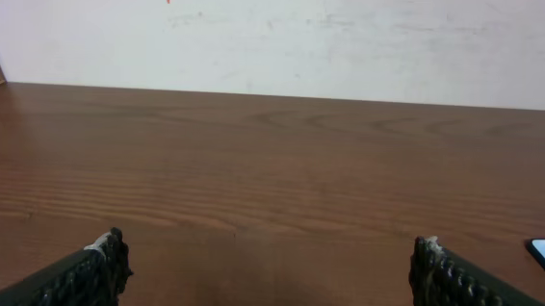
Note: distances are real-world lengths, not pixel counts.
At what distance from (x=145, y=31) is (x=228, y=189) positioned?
0.375m

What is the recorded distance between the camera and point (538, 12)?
1.716 feet

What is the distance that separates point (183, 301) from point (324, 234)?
147 mm

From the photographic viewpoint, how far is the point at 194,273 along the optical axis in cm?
27.8

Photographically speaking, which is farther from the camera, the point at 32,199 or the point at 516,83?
the point at 516,83

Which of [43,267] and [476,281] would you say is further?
[43,267]

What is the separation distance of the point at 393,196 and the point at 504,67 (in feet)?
1.339

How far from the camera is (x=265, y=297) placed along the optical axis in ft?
0.859

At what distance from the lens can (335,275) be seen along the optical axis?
0.922 feet

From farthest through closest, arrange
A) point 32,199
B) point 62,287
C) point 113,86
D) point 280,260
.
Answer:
point 113,86, point 32,199, point 280,260, point 62,287

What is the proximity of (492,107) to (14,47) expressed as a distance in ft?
3.092

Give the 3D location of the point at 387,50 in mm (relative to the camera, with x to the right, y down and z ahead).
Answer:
(210, -187, 566)

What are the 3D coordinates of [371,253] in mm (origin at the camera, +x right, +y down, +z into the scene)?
(95, 97, 303)

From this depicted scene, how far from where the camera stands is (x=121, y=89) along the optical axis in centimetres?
61.9

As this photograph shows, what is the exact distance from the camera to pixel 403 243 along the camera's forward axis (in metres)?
0.315

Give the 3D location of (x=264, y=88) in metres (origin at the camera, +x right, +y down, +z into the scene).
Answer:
(-0.016, -0.128, 0.614)

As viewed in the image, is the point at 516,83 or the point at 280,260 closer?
the point at 280,260

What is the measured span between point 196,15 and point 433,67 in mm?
445

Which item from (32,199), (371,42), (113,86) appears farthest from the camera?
(113,86)

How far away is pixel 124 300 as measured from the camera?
25.4 centimetres

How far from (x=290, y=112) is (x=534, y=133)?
41.8 centimetres

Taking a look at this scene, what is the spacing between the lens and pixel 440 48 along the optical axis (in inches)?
22.05

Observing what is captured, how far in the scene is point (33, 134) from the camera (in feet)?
1.525
